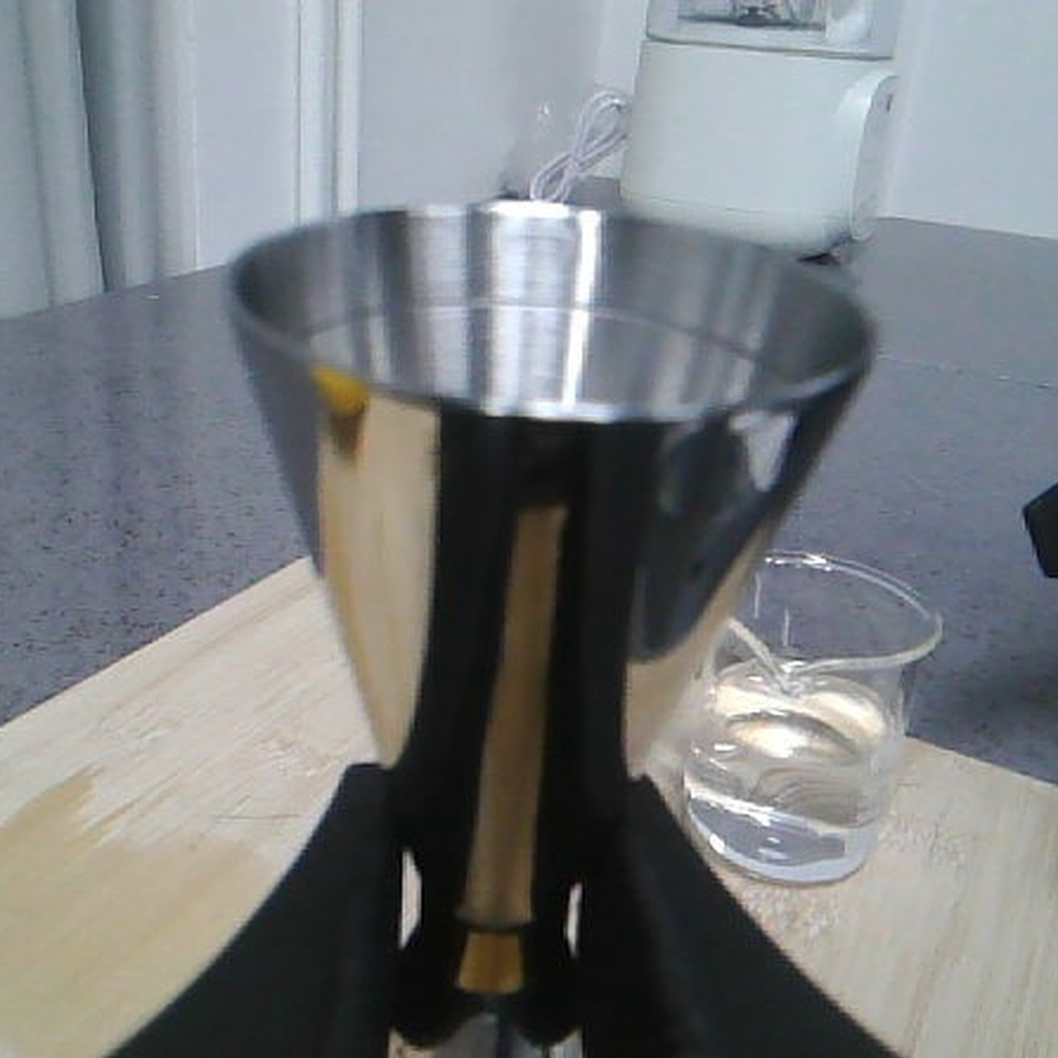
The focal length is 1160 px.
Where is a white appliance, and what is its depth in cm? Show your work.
Position in the image: (765, 95)
Endpoints: (634, 95), (887, 133)
Size in the image = √((887 - 634)² + (133 - 95)²) = 256 px
True size ≈ 21.1 cm
Depth = focal length · true size / size in the image = 1160 · 21.1 / 256 = 95.6 cm
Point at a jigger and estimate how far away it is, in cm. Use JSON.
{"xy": [550, 415], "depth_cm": 6.4}
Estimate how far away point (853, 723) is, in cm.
27.2
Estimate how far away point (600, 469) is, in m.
0.066
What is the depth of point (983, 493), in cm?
54.4
